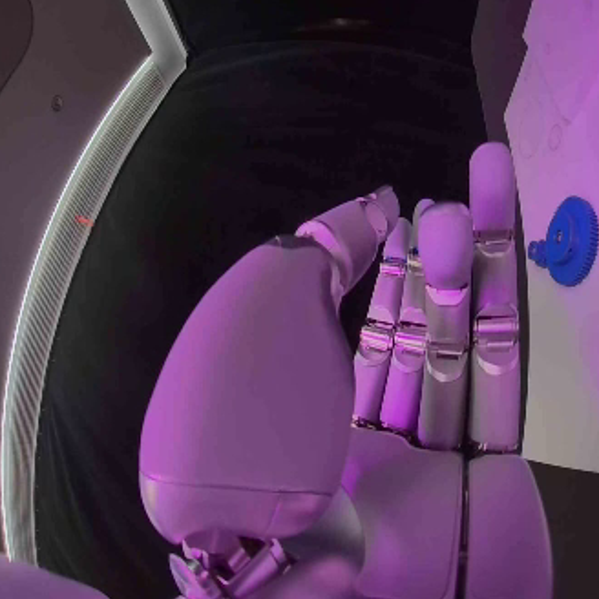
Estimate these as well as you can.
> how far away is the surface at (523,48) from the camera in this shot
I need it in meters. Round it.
0.17 m
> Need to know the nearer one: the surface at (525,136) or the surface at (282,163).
the surface at (525,136)
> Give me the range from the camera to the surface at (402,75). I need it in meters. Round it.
0.75 m
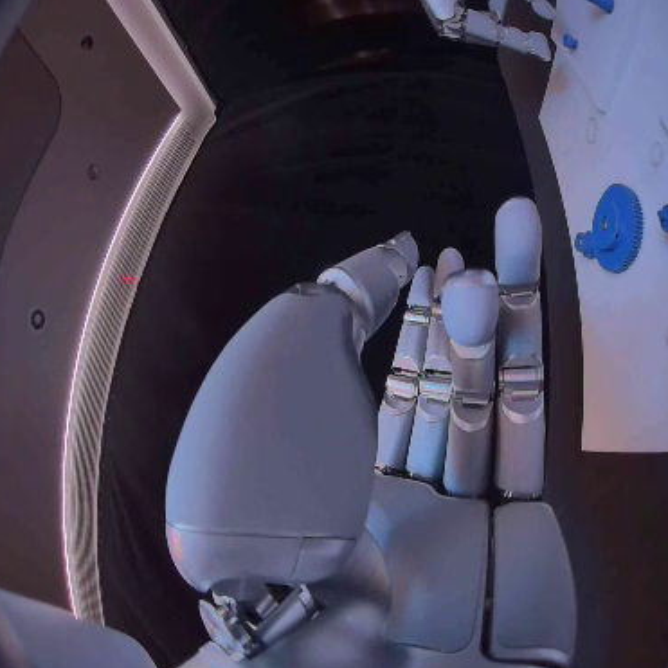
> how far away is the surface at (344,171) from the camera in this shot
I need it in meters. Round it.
0.77 m
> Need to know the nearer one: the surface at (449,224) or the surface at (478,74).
the surface at (449,224)
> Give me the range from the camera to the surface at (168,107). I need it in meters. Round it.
1.08 m
